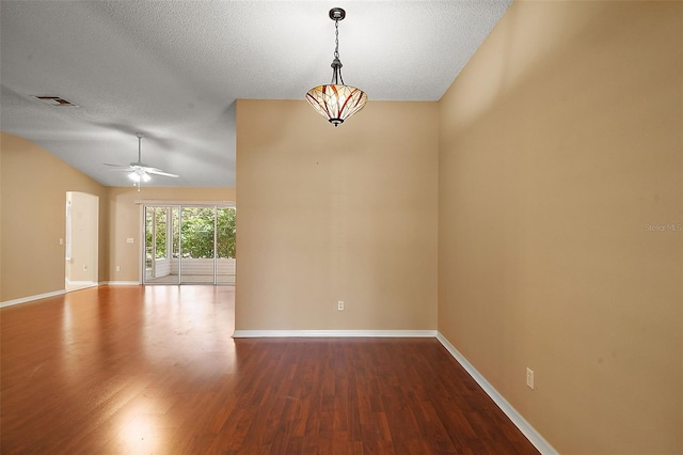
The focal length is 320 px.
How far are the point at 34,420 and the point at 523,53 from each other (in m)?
4.31

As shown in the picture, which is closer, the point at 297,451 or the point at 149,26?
the point at 297,451

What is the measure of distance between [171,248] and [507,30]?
865cm

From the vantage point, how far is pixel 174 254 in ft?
28.2

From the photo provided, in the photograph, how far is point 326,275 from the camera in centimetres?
416

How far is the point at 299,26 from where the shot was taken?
2.66 metres

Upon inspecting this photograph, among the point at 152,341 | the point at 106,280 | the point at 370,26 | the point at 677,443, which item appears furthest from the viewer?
the point at 106,280

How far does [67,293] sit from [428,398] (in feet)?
25.8

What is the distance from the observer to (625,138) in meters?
1.42

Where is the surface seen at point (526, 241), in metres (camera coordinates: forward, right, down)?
(2.18, 1.25, 0.10)

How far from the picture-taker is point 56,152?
6.46m

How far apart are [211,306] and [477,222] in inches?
195

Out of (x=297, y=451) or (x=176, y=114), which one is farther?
(x=176, y=114)

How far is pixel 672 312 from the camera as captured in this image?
122 centimetres

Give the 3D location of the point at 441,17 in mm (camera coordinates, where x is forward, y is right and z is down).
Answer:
(2557, 791, -1662)

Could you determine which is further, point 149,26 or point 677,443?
point 149,26

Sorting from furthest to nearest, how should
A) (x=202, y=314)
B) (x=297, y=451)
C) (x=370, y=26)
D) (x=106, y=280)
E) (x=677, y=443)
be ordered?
(x=106, y=280) > (x=202, y=314) > (x=370, y=26) > (x=297, y=451) > (x=677, y=443)

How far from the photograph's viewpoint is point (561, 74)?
6.07ft

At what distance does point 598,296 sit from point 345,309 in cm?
294

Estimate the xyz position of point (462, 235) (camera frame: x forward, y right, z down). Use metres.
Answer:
(3.35, 1.26, 0.08)

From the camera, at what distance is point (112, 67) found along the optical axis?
3.30 metres

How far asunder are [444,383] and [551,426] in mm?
1041

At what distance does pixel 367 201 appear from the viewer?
419cm
